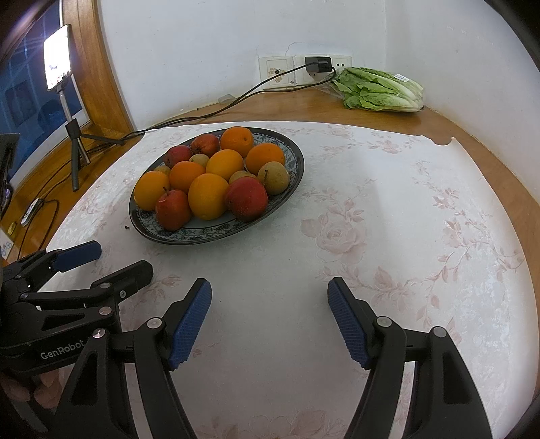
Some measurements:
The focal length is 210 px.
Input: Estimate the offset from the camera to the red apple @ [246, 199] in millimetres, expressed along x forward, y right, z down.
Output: 134, -16, -18
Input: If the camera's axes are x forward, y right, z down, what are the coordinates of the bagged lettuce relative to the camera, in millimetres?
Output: 303, 187, -263
